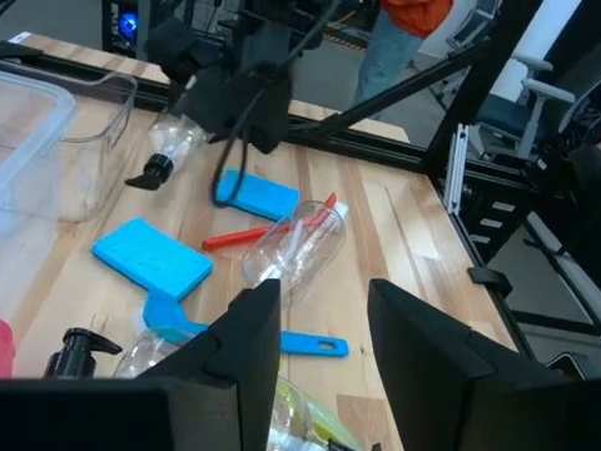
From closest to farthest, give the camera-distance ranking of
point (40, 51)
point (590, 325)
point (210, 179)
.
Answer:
1. point (210, 179)
2. point (40, 51)
3. point (590, 325)

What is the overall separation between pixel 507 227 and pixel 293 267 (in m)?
0.60

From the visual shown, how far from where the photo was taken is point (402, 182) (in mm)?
703

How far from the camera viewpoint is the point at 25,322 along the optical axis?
0.33 m

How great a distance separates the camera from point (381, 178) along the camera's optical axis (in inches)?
27.16

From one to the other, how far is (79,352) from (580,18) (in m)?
3.08

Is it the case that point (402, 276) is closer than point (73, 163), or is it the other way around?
point (73, 163)

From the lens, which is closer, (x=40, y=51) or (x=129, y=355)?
(x=129, y=355)

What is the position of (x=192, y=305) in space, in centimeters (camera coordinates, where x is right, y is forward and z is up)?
(-10.5, 38.9, -7.7)

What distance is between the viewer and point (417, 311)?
84 millimetres

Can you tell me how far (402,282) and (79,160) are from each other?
0.38 metres

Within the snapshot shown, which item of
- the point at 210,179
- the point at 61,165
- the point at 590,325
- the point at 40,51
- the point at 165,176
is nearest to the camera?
the point at 61,165

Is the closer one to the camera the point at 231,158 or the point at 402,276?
the point at 402,276

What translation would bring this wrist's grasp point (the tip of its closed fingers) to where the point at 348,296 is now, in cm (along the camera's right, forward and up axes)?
(4.7, 34.8, -5.9)

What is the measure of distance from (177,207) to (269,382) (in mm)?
434

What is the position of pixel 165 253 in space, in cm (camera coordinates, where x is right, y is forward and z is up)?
(-13.7, 40.8, -2.9)

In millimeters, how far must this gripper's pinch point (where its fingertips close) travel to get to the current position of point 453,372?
50

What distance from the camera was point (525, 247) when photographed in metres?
2.40

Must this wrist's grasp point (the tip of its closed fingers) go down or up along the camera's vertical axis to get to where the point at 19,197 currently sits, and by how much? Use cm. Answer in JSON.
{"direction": "up", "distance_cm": 4.1}

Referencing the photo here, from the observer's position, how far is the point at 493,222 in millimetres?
812

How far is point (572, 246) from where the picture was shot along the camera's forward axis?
2347mm

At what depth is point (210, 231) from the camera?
1.555 feet

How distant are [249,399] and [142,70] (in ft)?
2.62

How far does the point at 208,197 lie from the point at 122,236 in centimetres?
13.7

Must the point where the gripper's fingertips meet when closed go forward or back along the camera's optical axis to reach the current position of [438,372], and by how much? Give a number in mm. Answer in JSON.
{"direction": "back", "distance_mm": 42}

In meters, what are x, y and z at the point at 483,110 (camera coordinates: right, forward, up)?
(1.009, 2.256, 0.631)

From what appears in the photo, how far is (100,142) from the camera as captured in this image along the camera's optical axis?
1.235 ft
